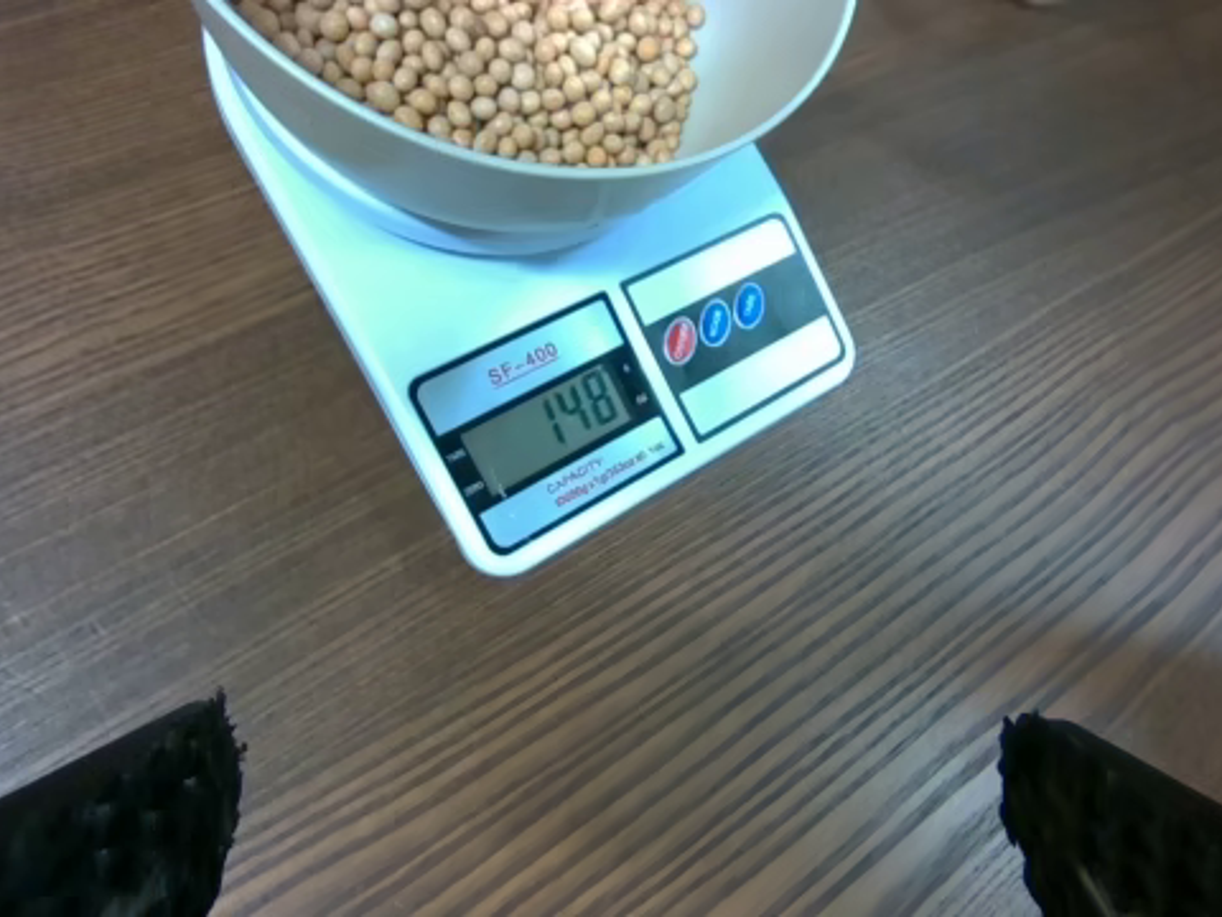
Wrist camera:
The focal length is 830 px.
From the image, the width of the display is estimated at 2.0 cm.
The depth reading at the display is 24.6 cm.
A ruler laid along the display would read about 4.9 cm.
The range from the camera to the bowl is 22.3 cm.
